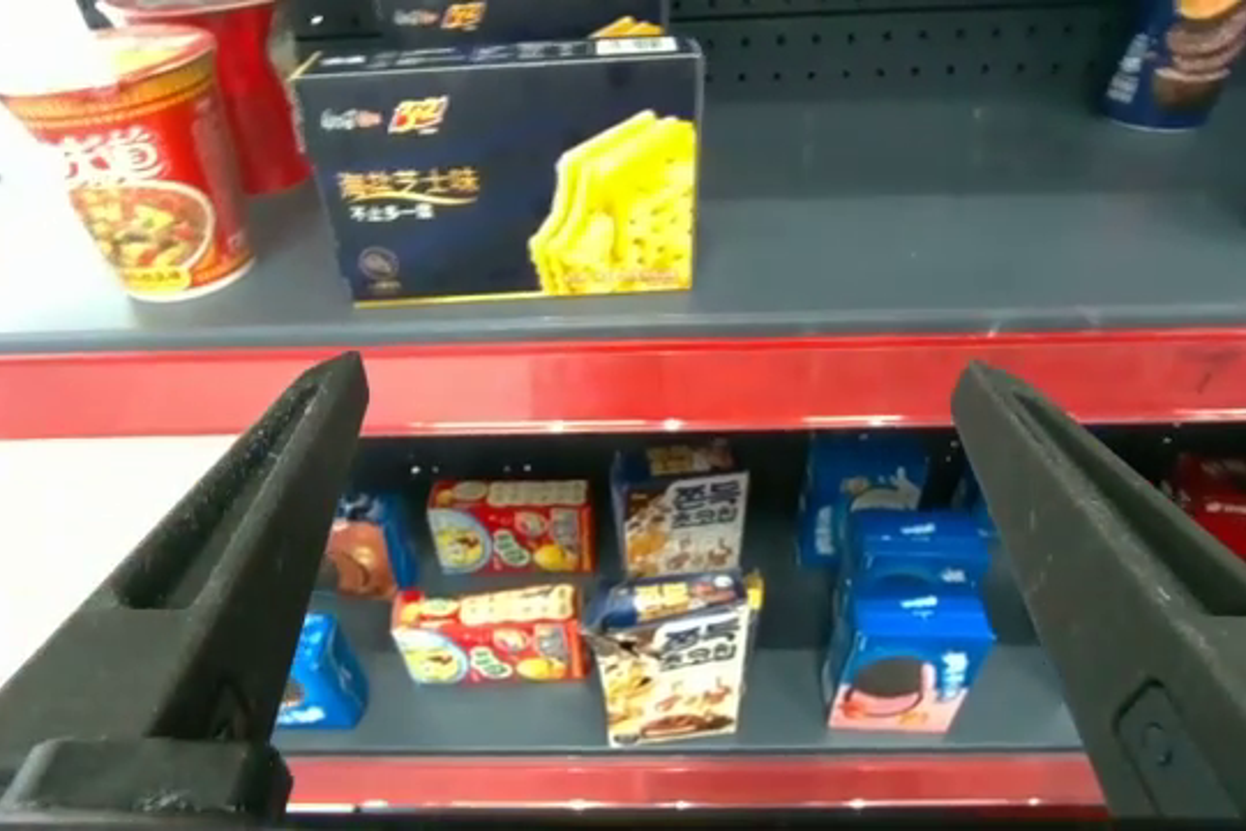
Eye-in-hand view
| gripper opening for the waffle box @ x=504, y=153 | 4.1 inches |
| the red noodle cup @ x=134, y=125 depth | 12.3 inches |
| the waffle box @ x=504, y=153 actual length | 6.2 inches |
